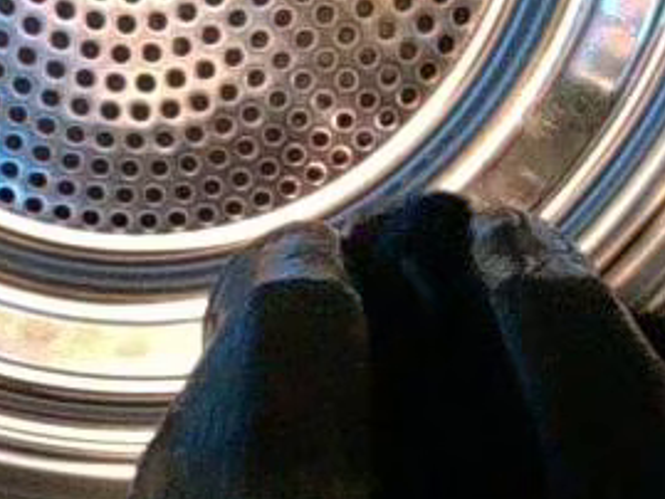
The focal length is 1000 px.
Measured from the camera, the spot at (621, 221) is 40.0 cm away.
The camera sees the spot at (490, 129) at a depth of 42.0 cm.
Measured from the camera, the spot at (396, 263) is 8.4 cm away.
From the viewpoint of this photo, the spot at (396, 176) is 43.2 cm away.
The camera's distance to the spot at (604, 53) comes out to 40.5 cm.
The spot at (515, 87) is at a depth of 41.6 cm.
